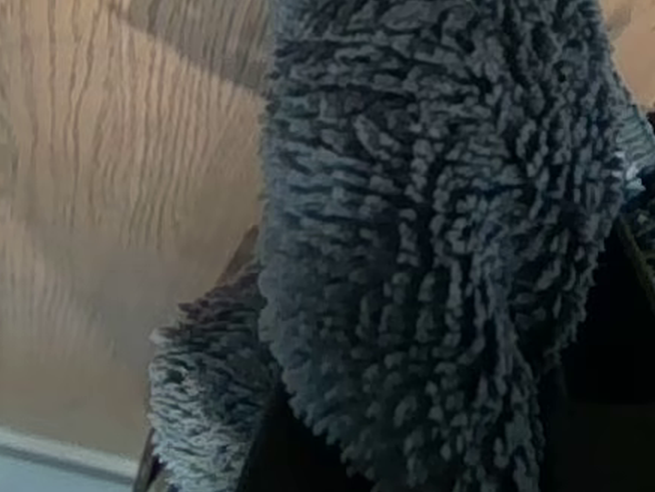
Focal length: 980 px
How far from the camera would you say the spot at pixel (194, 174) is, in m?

0.637 metres

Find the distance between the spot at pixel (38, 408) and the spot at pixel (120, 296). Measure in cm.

26.5 centimetres

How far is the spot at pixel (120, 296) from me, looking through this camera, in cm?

78.1 centimetres

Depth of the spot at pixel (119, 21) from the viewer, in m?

0.531 metres

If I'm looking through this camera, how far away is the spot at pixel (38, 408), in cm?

98.6 centimetres

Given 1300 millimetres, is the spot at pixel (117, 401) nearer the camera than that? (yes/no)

yes

